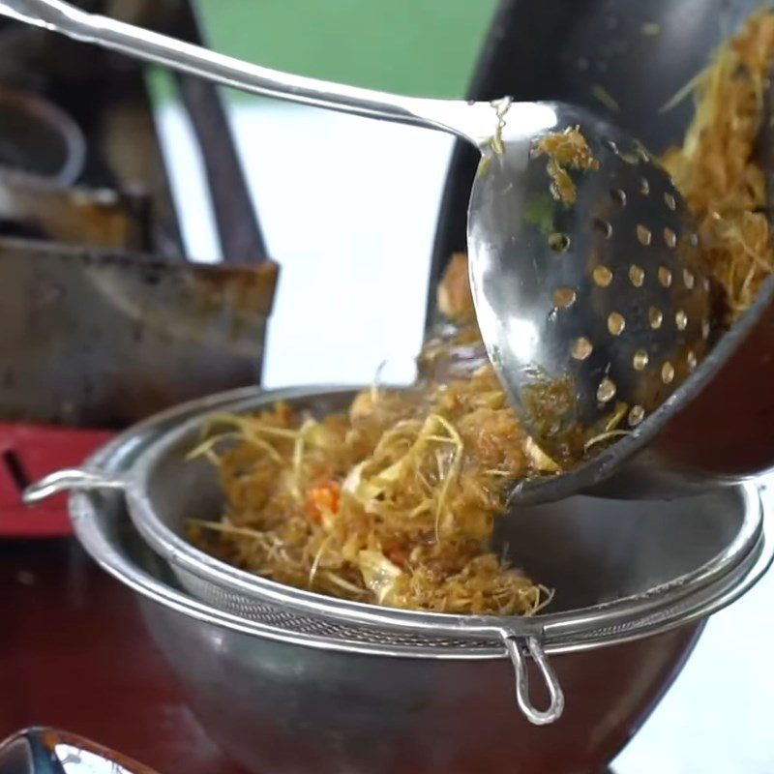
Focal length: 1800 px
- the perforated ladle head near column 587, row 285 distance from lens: 0.594 m
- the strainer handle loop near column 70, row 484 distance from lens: 0.660 m
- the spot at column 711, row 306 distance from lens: 0.628 m
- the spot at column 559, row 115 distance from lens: 0.629 m
